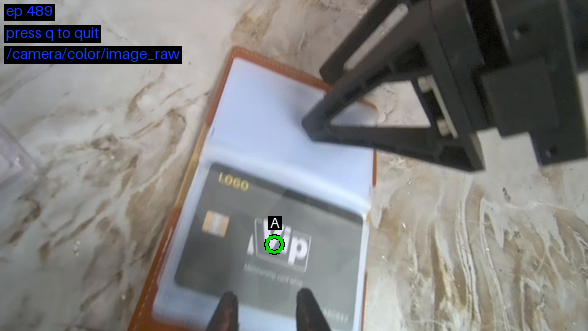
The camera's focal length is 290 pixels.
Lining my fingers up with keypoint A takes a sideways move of 0.5cm right.
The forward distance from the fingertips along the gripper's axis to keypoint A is 4.4cm.
